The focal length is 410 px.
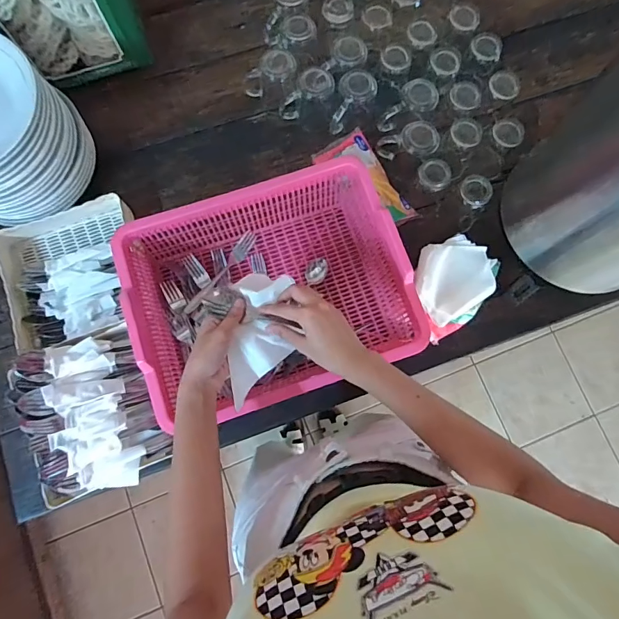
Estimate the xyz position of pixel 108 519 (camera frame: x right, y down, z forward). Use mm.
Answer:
(-598, 622, 1220)

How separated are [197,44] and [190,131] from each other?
18.7 centimetres

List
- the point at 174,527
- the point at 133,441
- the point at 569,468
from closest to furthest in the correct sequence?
the point at 174,527
the point at 133,441
the point at 569,468

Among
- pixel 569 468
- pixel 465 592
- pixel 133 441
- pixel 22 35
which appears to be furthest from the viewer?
pixel 569 468

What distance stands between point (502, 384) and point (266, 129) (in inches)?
42.77

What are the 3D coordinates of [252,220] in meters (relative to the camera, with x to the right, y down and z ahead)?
(-0.095, -0.150, 0.690)

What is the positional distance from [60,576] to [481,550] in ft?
4.371

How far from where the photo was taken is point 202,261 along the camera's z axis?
67.6cm

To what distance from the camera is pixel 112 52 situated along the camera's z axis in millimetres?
724

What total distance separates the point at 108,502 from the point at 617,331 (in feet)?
5.627

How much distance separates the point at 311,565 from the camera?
23.9 cm

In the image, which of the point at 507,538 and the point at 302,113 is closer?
the point at 507,538

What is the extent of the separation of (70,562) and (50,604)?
9.8 centimetres

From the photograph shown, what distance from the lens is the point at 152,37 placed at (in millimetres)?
778

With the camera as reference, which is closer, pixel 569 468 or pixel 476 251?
pixel 476 251

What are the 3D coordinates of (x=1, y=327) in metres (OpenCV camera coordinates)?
(-0.513, 0.030, 0.684)

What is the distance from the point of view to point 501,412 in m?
1.321

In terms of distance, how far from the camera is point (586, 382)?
1.363m

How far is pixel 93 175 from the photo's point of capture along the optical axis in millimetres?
688

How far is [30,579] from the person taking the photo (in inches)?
39.81

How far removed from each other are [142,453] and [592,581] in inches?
21.87

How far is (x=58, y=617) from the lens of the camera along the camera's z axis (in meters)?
1.080

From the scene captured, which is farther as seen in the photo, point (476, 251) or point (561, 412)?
point (561, 412)
